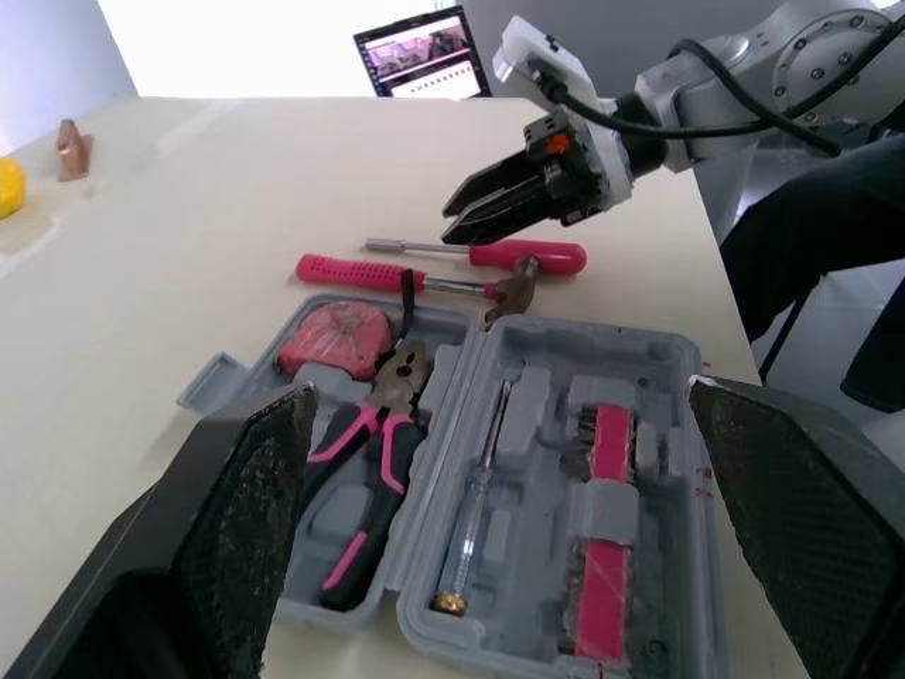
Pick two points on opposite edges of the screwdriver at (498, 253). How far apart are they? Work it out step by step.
Actual size ≈ 17.3 cm
Edge pixels: (365, 243), (585, 260)
Apparent size = √((585 - 365)² + (260 - 243)²) = 221 px
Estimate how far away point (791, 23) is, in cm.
27.4
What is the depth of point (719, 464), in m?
0.096
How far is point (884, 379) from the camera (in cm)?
80.3
